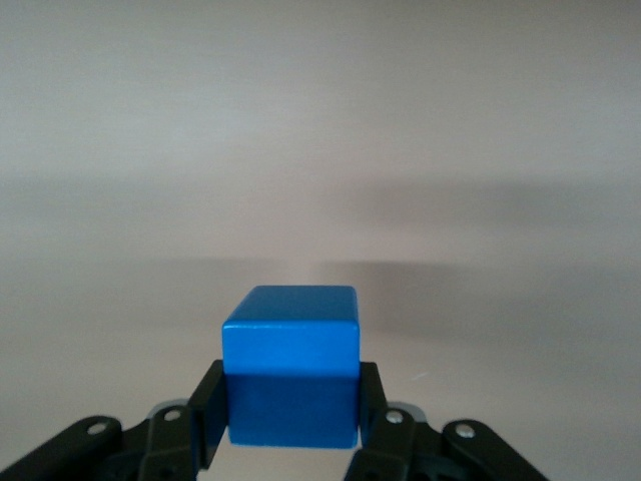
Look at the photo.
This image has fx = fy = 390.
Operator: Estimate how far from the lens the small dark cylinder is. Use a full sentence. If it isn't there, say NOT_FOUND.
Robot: NOT_FOUND
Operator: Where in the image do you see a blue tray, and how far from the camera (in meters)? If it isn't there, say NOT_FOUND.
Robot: NOT_FOUND
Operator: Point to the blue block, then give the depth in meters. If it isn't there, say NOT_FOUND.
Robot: (x=290, y=366), 0.134 metres
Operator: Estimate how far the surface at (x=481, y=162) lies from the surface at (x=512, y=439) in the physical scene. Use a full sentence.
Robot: As the crow flies, the surface at (x=512, y=439) to the surface at (x=481, y=162) is 0.212 metres.
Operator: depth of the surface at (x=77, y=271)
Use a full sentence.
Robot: The distance from the camera to the surface at (x=77, y=271) comes out to 0.294 metres.
